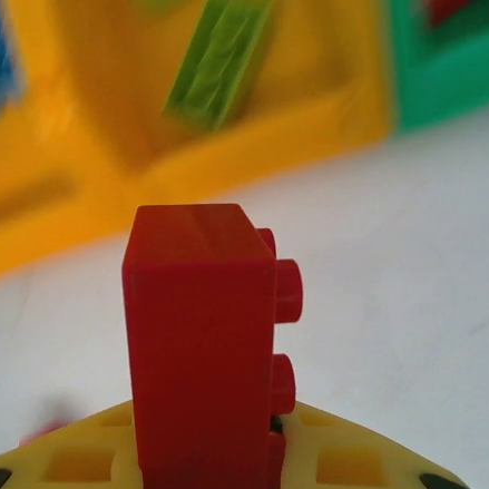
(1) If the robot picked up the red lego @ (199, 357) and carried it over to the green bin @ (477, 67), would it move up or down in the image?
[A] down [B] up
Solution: B
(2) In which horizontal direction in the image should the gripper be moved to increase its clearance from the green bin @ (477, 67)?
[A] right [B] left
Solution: B
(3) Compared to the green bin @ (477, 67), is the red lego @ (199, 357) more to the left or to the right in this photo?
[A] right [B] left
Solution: B
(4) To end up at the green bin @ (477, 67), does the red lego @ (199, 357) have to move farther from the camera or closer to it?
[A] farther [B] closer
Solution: A
